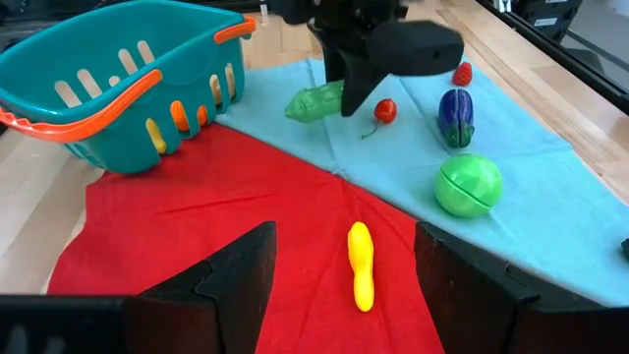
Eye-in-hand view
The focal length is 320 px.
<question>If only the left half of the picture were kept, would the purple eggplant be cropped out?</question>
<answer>Yes.</answer>
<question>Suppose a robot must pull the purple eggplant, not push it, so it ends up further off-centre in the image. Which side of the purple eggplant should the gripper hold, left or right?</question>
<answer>Right.</answer>
